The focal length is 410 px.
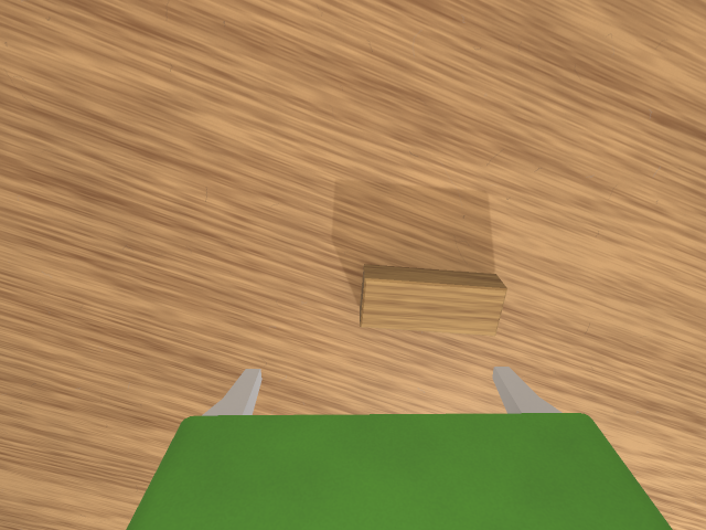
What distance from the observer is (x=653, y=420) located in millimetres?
337

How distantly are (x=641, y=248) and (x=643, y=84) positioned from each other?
0.347 feet

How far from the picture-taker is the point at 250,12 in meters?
0.224

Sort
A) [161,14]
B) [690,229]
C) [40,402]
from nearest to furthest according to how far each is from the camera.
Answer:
[161,14]
[690,229]
[40,402]

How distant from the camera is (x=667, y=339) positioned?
0.306m

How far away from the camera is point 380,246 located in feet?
0.911

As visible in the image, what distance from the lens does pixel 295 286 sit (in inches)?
11.39

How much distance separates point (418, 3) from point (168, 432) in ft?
1.186

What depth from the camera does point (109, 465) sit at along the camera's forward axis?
14.08 inches

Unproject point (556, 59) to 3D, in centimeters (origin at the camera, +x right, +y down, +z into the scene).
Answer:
(11.6, -11.7, 23.3)

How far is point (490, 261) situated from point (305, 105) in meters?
0.159

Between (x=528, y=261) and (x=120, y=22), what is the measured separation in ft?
0.944

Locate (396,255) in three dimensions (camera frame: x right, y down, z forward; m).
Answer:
(0.030, -0.006, 0.280)

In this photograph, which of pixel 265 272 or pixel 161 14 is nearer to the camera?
pixel 161 14

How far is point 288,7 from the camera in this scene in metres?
0.223

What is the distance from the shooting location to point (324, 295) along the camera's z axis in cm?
29.2
